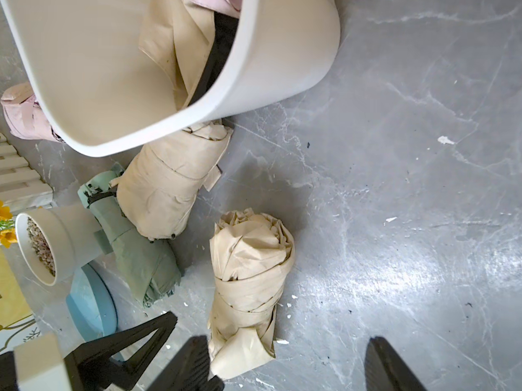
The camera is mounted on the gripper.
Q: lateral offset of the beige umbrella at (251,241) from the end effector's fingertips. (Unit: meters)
left by 0.025 metres

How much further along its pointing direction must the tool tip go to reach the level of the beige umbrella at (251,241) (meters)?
~0.119 metres

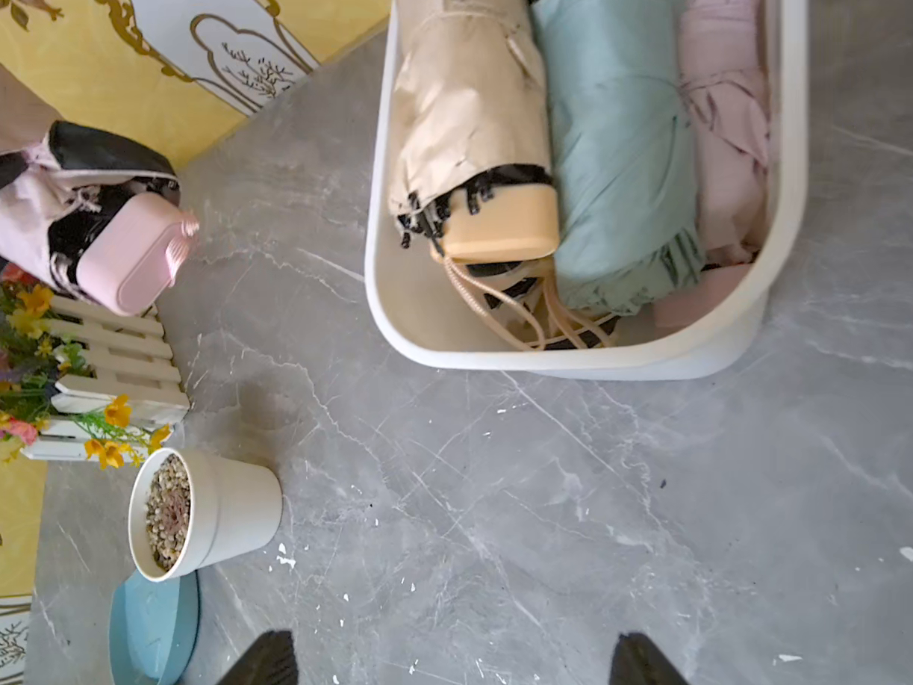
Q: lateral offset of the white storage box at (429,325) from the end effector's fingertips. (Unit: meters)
left by 0.008 metres

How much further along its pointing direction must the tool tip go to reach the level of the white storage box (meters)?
~0.160 metres

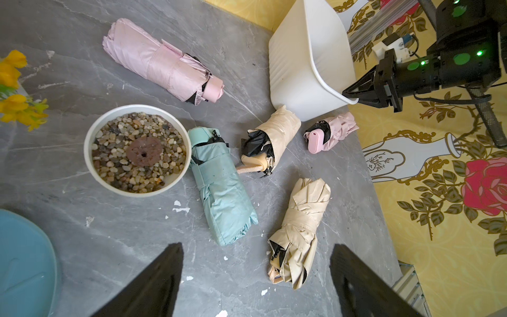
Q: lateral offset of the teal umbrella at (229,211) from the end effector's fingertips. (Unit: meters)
left by 0.034 metres

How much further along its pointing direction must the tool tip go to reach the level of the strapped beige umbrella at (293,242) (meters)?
~0.134 metres

